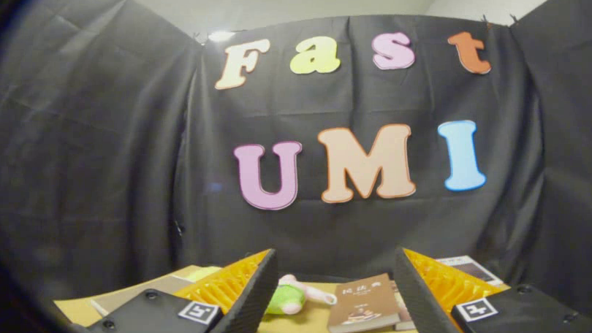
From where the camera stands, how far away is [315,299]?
56.0 centimetres

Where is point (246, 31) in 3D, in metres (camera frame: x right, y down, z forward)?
(-0.336, -0.899, 1.194)

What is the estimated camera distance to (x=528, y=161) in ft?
2.06

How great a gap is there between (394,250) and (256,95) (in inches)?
38.77

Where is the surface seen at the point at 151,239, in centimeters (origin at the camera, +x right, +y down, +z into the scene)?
(-67.5, 37.3, 90.1)

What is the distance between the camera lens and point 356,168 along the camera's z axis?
2.960 ft

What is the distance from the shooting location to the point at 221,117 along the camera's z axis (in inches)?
44.45

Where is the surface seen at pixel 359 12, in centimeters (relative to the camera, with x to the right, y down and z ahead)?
(35.6, -114.9, 120.3)

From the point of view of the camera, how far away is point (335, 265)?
872mm

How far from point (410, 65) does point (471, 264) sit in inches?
37.01

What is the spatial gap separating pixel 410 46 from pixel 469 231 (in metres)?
0.97

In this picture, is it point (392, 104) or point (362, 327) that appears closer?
point (362, 327)

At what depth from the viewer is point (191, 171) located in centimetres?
108.0

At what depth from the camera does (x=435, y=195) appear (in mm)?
791

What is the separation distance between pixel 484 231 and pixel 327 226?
63.4cm

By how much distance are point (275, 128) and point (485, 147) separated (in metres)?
0.89

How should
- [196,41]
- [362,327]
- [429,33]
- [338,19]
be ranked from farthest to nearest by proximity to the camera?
1. [196,41]
2. [338,19]
3. [429,33]
4. [362,327]

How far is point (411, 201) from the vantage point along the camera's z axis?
82.0 centimetres

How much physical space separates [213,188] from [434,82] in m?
1.12

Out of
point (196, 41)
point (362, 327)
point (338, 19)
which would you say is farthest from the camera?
point (196, 41)

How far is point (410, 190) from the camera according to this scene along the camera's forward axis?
32.57 inches

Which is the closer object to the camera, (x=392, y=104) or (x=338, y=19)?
(x=392, y=104)

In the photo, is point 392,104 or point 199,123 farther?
point 199,123
